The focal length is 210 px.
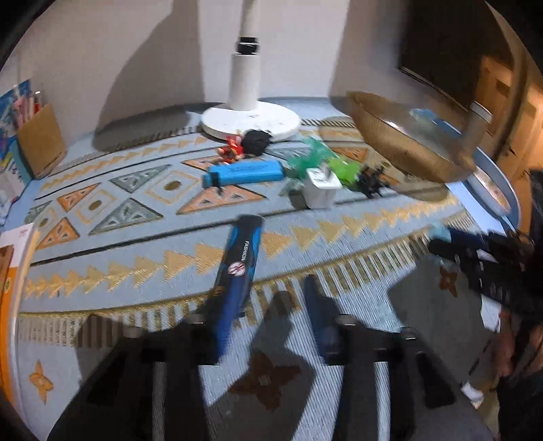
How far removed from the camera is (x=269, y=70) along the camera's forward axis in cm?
32.4

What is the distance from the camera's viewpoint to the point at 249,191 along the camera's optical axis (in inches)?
8.02

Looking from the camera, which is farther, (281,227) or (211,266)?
(281,227)

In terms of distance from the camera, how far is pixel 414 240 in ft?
0.60

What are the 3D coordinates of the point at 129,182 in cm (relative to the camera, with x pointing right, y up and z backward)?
(-16.3, 5.1, -20.0)

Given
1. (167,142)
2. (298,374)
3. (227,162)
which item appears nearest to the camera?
(298,374)

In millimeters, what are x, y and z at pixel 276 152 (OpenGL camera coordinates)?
(10, 95, -257)

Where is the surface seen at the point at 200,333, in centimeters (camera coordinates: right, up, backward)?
(-2.9, -4.5, -7.6)

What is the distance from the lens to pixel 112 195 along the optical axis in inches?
7.26

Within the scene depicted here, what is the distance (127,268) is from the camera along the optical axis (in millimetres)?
135

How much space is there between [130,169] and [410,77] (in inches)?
27.06

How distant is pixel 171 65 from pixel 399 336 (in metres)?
0.45

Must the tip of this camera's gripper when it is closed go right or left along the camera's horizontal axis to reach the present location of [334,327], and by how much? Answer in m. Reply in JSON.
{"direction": "right", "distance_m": 0.028}

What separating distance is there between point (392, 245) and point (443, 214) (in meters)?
0.14

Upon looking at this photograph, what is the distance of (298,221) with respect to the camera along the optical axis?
18.4cm

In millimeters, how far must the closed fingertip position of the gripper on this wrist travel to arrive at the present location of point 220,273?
33

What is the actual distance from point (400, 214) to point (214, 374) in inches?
9.32

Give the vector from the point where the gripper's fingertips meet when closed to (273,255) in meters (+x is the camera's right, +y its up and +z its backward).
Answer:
(0.004, 0.013, -0.029)

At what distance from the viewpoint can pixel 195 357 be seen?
0.202 ft

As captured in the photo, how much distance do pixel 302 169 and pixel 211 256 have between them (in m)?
0.13

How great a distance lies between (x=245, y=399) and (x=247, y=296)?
70 mm

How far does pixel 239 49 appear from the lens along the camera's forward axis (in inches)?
9.05

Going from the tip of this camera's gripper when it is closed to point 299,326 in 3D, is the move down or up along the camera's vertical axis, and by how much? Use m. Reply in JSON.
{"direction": "down", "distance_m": 0.031}

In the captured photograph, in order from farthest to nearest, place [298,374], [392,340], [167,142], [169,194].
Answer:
1. [167,142]
2. [169,194]
3. [298,374]
4. [392,340]

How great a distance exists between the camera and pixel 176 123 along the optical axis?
0.980 feet

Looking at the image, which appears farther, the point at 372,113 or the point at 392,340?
the point at 372,113

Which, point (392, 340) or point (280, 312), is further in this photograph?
point (280, 312)
